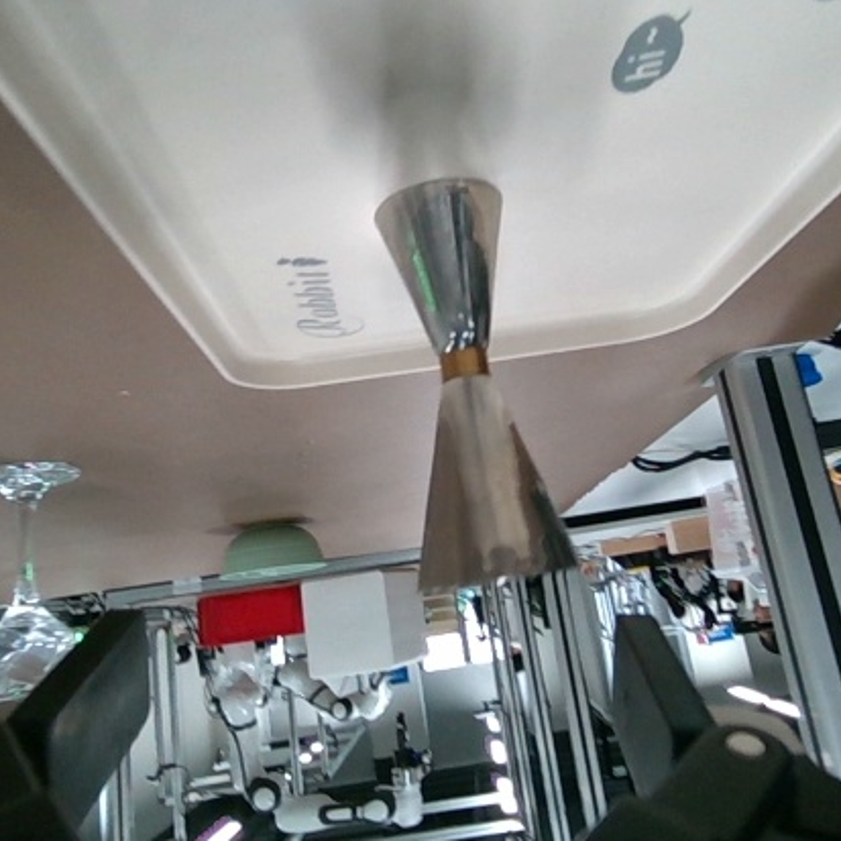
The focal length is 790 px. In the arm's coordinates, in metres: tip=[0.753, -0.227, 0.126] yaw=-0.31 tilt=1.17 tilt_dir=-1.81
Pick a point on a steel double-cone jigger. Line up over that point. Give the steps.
Steel double-cone jigger: at (493, 526)
Spot straight below the gripper: (306, 140)
Offset right in the picture ≈ 0.031 m
Offset up in the picture ≈ -0.032 m
Picture right, in the arm's axes = (cos(yaw), sin(yaw)) = (cos(-0.31), sin(-0.31)) = (0.952, -0.305)
Picture up, in the arm's axes = (-sin(yaw), cos(yaw)) = (0.305, 0.952)
Move = offset right × picture right + offset up × picture up = 0.031 × (0.952, -0.305) + (-0.032) × (0.305, 0.952) = (0.020, -0.040) m
Target = tip + move = (0.753, -0.227) + (0.020, -0.040) = (0.773, -0.267) m
Distance to move = √(0.020² + (-0.040)²) = 0.045 m
Lined up already (within 0.02 m)? 0.045 ≥ 0.02, so no
